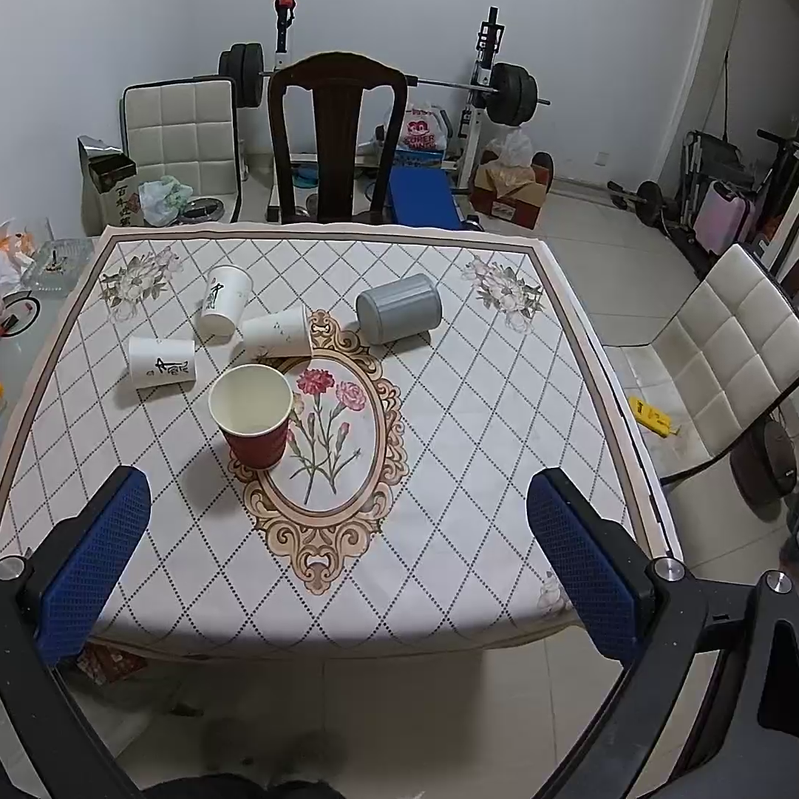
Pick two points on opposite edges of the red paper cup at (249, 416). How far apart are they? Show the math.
True span: about 8.3 cm
Edge pixels: (211, 416), (290, 416)
Apparent span = 290 - 211 = 79 px
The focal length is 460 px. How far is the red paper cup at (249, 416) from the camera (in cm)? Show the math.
Depth = focal length * true span / apparent span = 460 * 8.3 / 79 = 48.3 cm
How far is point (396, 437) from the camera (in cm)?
56.5
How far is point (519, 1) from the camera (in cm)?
179.8
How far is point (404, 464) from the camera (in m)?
0.539
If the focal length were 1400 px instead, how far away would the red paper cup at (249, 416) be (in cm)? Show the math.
Depth = focal length * true span / apparent span = 1400 * 8.3 / 79 = 147.1 cm
